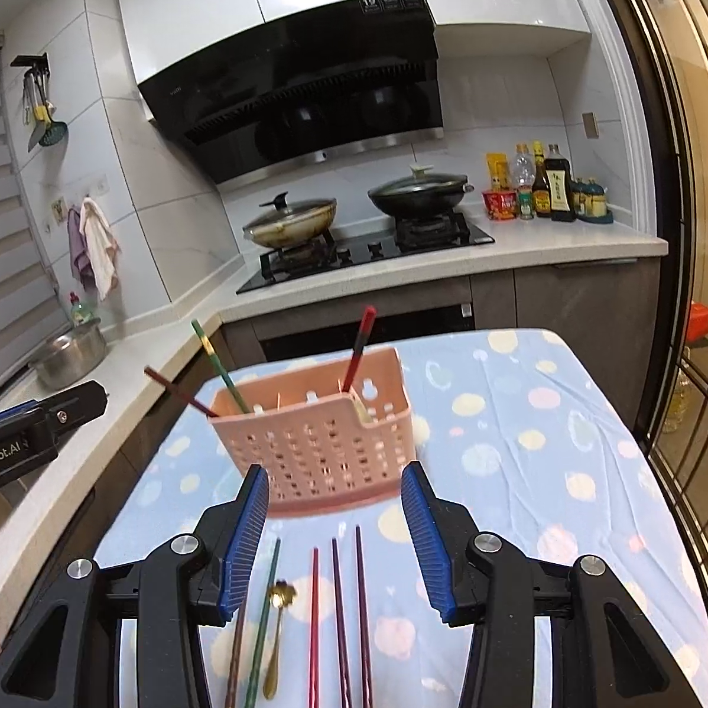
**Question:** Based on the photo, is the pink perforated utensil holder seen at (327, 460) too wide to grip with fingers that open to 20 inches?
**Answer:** no

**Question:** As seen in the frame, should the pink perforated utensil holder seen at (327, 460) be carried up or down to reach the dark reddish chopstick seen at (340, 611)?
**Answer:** down

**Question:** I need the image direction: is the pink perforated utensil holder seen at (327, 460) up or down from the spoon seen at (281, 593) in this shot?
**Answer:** up

